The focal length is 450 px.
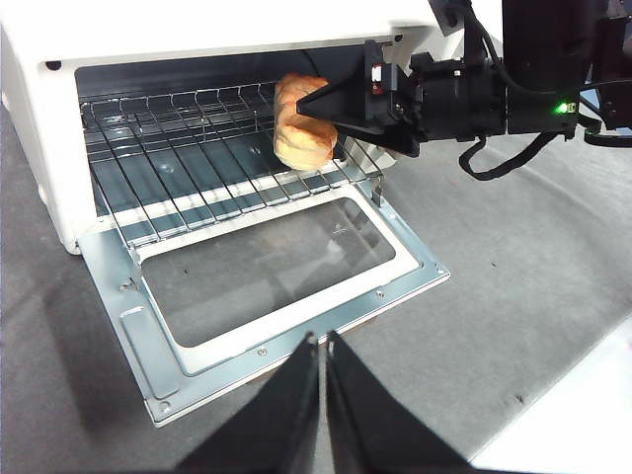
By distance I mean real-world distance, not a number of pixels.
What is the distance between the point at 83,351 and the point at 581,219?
635mm

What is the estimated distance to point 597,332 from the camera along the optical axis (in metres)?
0.51

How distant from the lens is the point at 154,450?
0.31 meters

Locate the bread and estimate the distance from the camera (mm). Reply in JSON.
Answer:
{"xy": [300, 132], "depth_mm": 380}

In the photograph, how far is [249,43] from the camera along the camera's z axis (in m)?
0.29

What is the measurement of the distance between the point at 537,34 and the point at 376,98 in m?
0.10

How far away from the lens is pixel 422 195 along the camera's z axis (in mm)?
575

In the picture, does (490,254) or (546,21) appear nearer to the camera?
(546,21)

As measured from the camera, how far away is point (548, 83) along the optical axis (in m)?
0.29

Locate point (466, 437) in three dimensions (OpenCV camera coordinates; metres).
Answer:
(0.122, 0.171, 0.384)

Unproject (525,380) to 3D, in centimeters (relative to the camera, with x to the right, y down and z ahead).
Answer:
(19.7, 14.0, 43.9)

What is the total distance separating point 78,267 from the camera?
382 millimetres

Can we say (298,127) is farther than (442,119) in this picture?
Yes

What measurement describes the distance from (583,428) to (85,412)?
0.43 metres

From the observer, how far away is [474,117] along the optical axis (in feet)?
1.05

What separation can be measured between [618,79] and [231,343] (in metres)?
0.31

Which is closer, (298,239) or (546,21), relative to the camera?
(546,21)

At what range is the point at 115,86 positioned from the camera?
442mm

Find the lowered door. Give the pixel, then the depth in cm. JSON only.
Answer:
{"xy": [276, 267], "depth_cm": 43.9}
